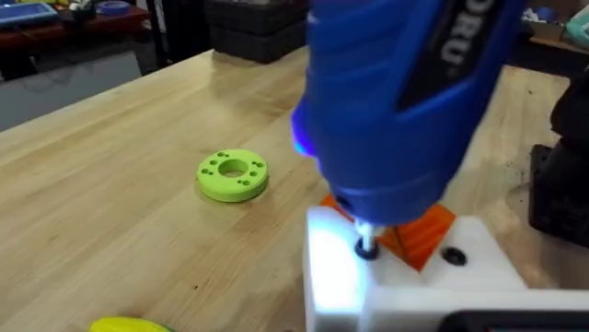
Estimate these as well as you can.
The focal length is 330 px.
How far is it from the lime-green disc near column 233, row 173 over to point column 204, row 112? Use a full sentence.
The actual distance between the lime-green disc near column 233, row 173 and point column 204, row 112 is close to 18.4 cm.
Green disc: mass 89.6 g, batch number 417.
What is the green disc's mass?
The green disc's mass is 89.6 g.
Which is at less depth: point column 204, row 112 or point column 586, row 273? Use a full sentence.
Of point column 204, row 112 and point column 586, row 273, the camera is closer to point column 586, row 273.
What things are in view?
Blue power tool, green disc, wooden table, white part with black screws, orange piece, yellow object, dark items
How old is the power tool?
Can't tell from the photo.
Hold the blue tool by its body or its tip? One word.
Body
